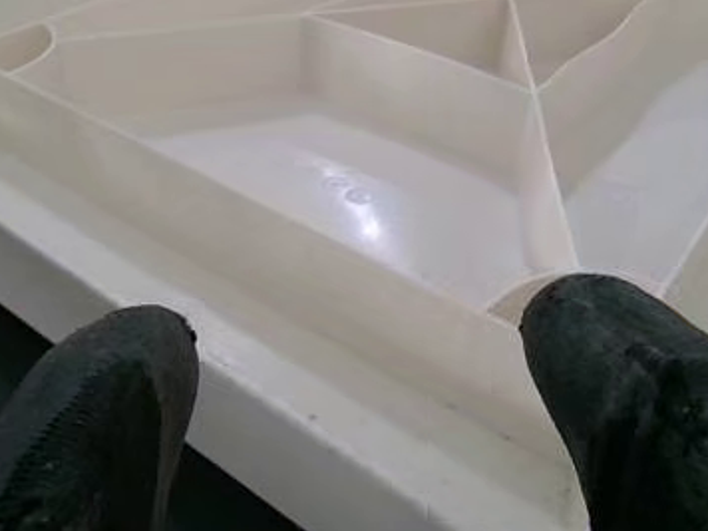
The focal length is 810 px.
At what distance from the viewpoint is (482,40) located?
27.6 centimetres

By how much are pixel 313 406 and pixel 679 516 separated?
10.1cm

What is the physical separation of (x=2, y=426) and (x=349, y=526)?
85 mm

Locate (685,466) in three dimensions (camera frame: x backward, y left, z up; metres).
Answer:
(-0.070, -0.027, -0.017)

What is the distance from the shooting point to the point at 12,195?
224 mm

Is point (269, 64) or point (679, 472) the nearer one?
point (679, 472)

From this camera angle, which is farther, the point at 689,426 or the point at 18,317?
the point at 18,317

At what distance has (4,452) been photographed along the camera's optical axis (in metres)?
0.066

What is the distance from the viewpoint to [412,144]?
249 mm

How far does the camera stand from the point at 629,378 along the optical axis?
0.259 ft

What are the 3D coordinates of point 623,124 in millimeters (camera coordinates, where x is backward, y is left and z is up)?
(-260, -85, 45)

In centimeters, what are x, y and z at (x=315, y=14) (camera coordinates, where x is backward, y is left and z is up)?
(-26.5, 1.3, 8.3)

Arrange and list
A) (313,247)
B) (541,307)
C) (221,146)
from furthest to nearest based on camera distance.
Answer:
(221,146)
(313,247)
(541,307)

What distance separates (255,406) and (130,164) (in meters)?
0.089

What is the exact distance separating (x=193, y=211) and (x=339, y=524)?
8.5 cm

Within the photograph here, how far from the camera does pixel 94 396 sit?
7.4 cm

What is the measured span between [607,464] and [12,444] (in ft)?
0.182

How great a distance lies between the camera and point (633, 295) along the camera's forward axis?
0.094 meters

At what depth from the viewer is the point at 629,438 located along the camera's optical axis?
0.254 feet

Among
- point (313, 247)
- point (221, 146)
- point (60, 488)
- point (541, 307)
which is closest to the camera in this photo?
point (60, 488)

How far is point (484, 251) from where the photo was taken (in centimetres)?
21.0

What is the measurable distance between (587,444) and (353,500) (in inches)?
2.42
